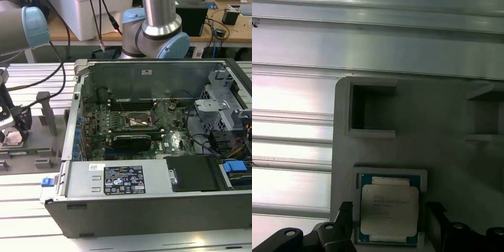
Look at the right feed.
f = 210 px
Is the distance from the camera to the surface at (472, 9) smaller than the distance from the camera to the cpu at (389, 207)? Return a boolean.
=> false
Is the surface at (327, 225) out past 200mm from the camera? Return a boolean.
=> false
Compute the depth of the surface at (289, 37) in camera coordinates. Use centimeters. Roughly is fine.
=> roughly 18cm
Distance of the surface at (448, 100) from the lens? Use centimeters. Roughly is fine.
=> roughly 17cm
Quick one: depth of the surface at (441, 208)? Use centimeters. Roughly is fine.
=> roughly 14cm
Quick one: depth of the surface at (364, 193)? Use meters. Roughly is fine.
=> roughly 0.15m
